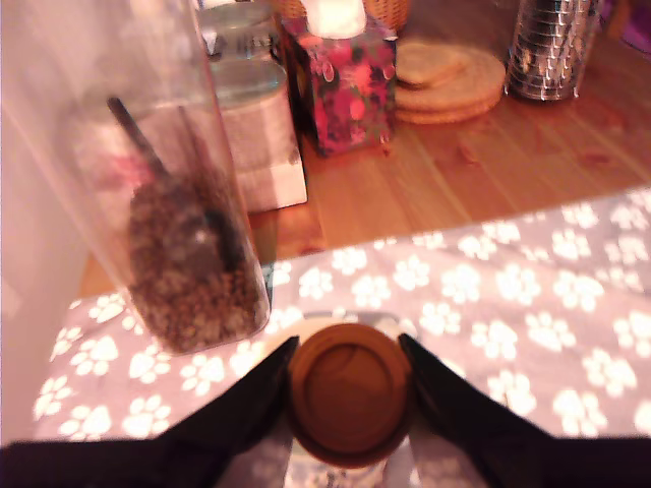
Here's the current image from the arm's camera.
<question>Which object lies further away from the lens, the spot at pixel (337, 222) or the orange-brown coffee capsule near (349, 386)?</question>
<answer>Probably the spot at pixel (337, 222).</answer>
<question>how far away is the paw-print cloth near (509, 305) from the spot at pixel (553, 90)
Use centimetres.</question>
<answer>roughly 33.8 cm</answer>
<question>Which is nearer to the camera, would you say: the paw-print cloth near (509, 305) or the spot at pixel (334, 198)?</question>
<answer>Closer: the paw-print cloth near (509, 305)</answer>
<question>Measure how far the spot at pixel (543, 94) and the orange-brown coffee capsule near (349, 386) are from each other. Use centimetres.</question>
<answer>Somewhere around 57.0 cm.</answer>
<question>I want to know how far the spot at pixel (336, 223) is from the camera. Use centimetres.</question>
<answer>Roughly 45.2 cm.</answer>
<question>If I'm looking through this camera, how far away is the spot at pixel (543, 94) in centimetres?</question>
<answer>About 56.3 cm from the camera.</answer>
<question>Where along the depth axis is the spot at pixel (420, 257), counting from the camera in centimetres?</question>
<answer>Roughly 40.1 cm from the viewpoint.</answer>
